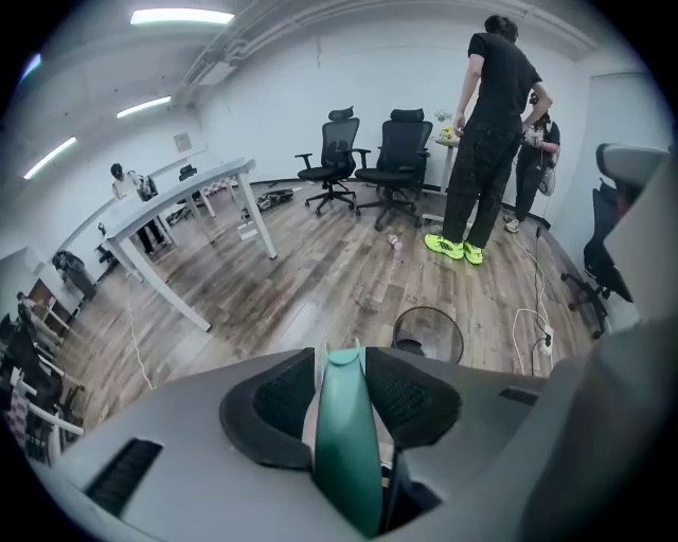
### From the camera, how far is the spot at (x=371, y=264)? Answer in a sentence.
Along the camera's viewing axis, the spot at (x=371, y=264) is 1067 mm out.

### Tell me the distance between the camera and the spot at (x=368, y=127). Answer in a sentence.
The z-distance from the camera to the spot at (x=368, y=127) is 1918 mm.

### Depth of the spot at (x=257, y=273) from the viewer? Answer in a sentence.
The estimated depth of the spot at (x=257, y=273) from the camera is 1116 mm.

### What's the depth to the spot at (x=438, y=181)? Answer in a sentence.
The spot at (x=438, y=181) has a depth from the camera of 2013 mm.

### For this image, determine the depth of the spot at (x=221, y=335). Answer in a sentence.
Along the camera's viewing axis, the spot at (x=221, y=335) is 769 mm out.

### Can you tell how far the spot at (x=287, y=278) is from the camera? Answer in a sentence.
The distance between the lens and the spot at (x=287, y=278) is 1046 mm.

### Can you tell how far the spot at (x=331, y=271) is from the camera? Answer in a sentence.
The z-distance from the camera to the spot at (x=331, y=271) is 1054 mm.

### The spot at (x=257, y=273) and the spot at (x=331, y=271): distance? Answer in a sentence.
The estimated distance from the spot at (x=331, y=271) to the spot at (x=257, y=273) is 556 mm.

